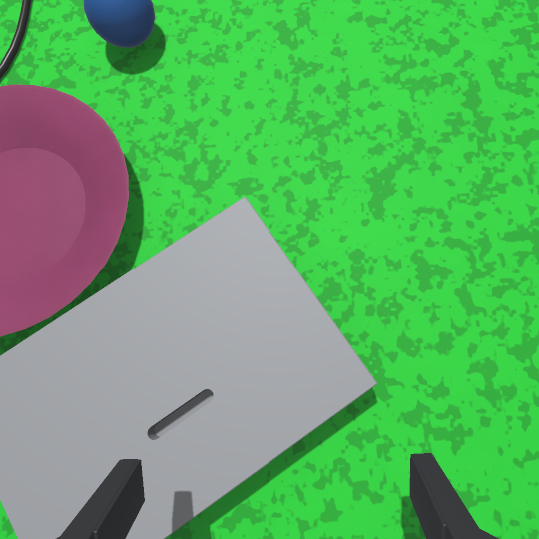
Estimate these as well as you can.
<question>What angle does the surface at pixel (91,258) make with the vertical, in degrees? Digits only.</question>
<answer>63</answer>
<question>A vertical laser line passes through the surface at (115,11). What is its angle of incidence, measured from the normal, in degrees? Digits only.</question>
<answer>49</answer>
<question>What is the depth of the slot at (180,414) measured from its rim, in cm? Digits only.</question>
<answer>1</answer>
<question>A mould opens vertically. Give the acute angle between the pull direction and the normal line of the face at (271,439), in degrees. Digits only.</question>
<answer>0</answer>
